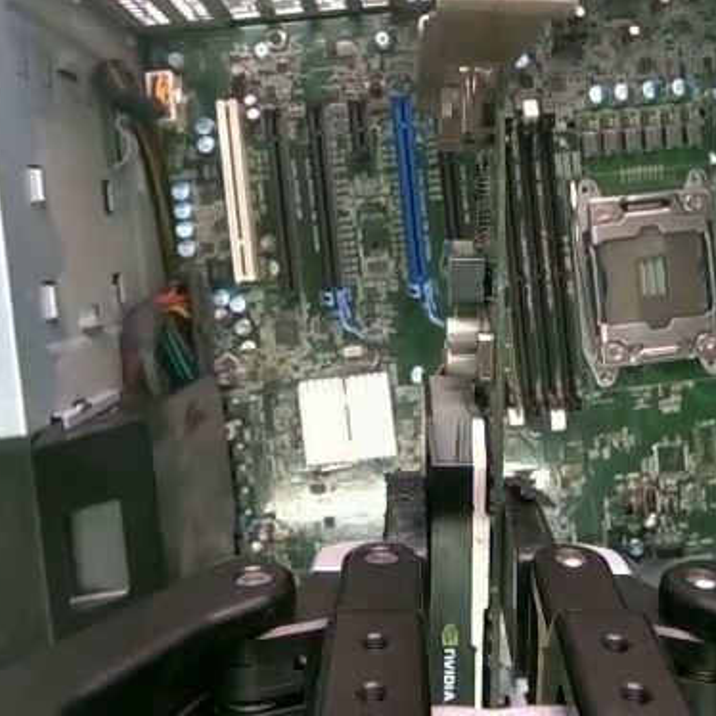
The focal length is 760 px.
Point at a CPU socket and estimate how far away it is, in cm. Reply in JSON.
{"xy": [648, 247], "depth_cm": 37.5}
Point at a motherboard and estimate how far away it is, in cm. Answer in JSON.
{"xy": [651, 180], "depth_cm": 37.6}
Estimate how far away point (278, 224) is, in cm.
36.8
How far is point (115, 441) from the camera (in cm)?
24.5
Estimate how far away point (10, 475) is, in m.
0.222
